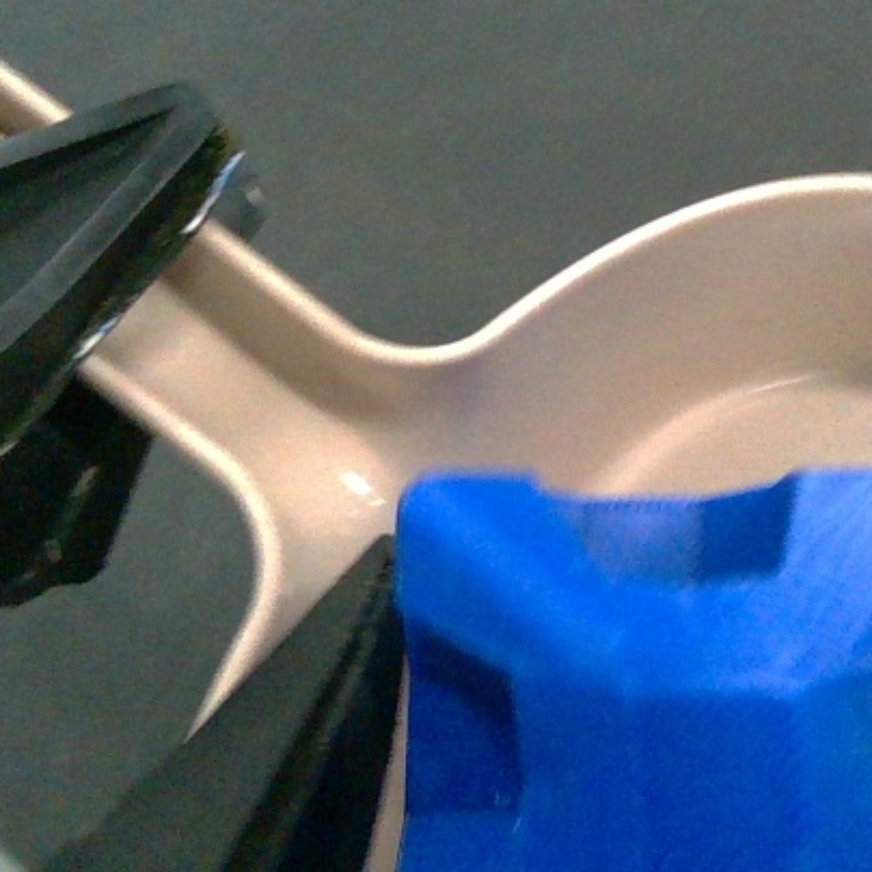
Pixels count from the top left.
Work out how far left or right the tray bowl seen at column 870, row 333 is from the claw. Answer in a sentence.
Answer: The left/right gap between the gripper fingers and the tray bowl seen at column 870, row 333 measures 5.4 cm to the right.
